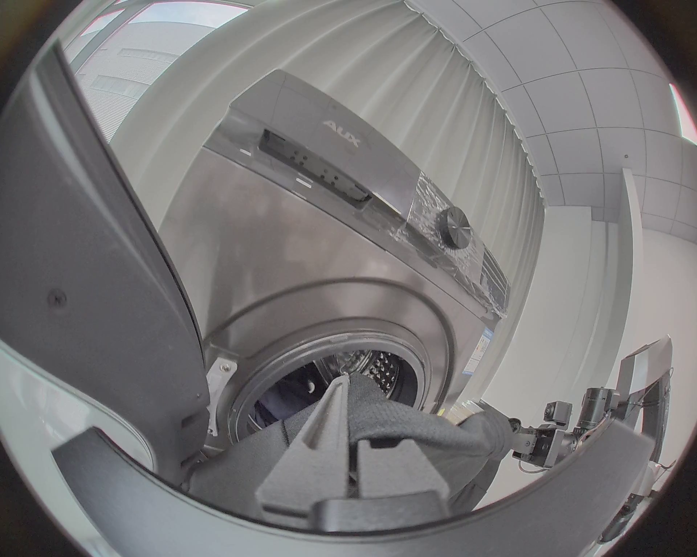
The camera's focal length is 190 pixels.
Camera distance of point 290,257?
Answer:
6.7 in.
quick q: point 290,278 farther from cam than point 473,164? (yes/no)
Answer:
No.
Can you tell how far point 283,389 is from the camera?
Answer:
17.8 in.
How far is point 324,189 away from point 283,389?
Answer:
19.9 in.
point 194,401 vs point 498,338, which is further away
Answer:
Point 498,338.
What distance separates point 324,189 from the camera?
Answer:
6.6 in.
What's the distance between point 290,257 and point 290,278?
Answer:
0.8 in.
